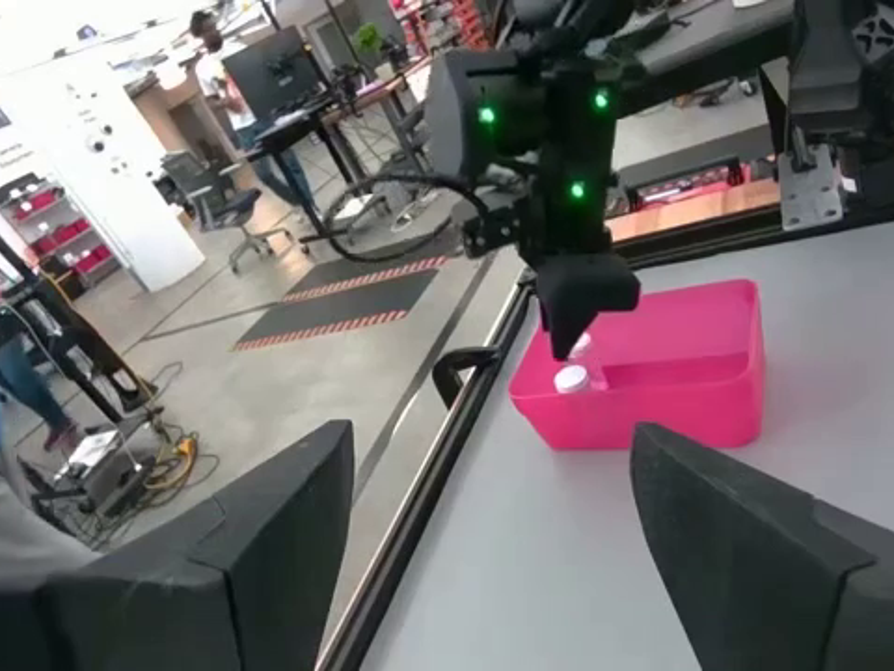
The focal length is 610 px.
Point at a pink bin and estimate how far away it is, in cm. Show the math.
Location: (677, 353)
Edge pixels: (520, 367), (764, 362)
Span in pixels = sqrt((764 - 520)**2 + (367 - 362)**2) = 244 px
Actual span ~ 19.0 cm
Depth = focal length * actual span / span in pixels = 610 * 19.0 / 244 = 47.5 cm
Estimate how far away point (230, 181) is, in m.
4.83
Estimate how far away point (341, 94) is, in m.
3.83
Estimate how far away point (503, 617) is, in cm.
40.2
